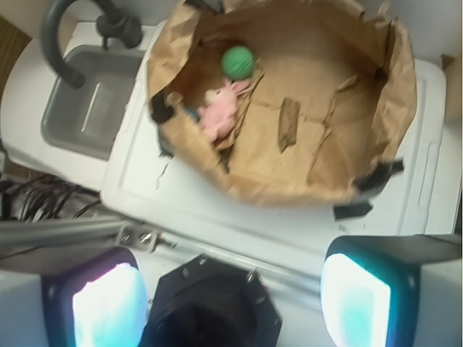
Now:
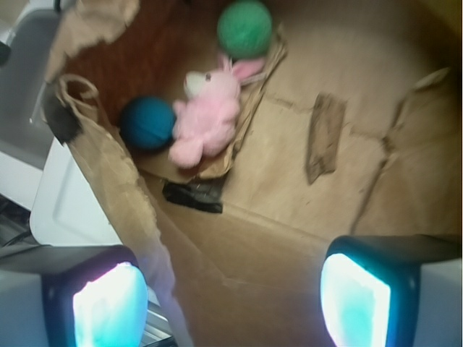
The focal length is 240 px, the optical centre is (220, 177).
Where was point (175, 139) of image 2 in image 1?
[202, 128]
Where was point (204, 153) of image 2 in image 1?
[218, 135]
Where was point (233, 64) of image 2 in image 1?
[231, 84]
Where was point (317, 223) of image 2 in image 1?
[287, 174]
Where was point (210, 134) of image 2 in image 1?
[221, 124]
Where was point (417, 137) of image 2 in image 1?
[343, 119]
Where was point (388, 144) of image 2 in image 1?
[326, 124]
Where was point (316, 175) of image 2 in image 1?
[284, 146]
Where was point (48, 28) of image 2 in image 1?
[97, 60]
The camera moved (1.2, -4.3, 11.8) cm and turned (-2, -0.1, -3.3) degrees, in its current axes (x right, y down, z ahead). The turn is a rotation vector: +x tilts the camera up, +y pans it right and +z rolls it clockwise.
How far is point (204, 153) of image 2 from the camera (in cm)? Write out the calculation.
Match in image 1: (218, 135)
Lens distortion: small
Without the rotation = (218, 135) rotated by (2, 0.1, 3.3) degrees = (221, 126)
Parallax in y = 126 - 153 = -27 px
Pixels from centre = 126 - 177 = -51 px
Depth = (focal length · move down - pixels from centre · move ahead) / parallax = (240 · (-4.3) - (-51) · 11.8) / (-27) = (-1032 - (-601.8)) / (-27) = -430.2 / (-27) = 15.9 cm
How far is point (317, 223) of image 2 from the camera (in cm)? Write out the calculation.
Match in image 1: (287, 174)
Lens distortion: small
Without the rotation = (287, 174) rotated by (2, 0.1, 3.3) degrees = (288, 169)
Parallax in y = 169 - 223 = -54 px
Pixels from centre = 169 - 177 = -8 px
Depth = (focal length · move down - pixels from centre · move ahead) / parallax = (240 · (-4.3) - (-8) · 11.8) / (-54) = (-1032 - (-94.4)) / (-54) = -937.6 / (-54) = 17.4 cm
